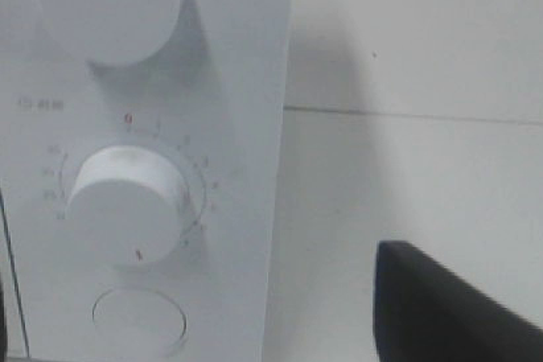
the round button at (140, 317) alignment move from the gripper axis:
Left by 1.3 centimeters, then down by 8.3 centimeters.
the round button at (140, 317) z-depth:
24.5 centimeters.
